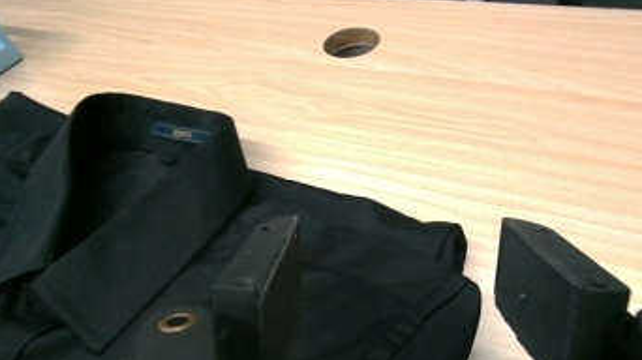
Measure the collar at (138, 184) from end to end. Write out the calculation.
True span ≈ 13.8 cm
Edge pixels: (65, 322), (181, 105)
Span in pixels = √((181 − 65)² + (322 − 105)²) = 246 px
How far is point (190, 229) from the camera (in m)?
0.217
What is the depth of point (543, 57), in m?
0.308
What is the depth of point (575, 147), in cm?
24.7
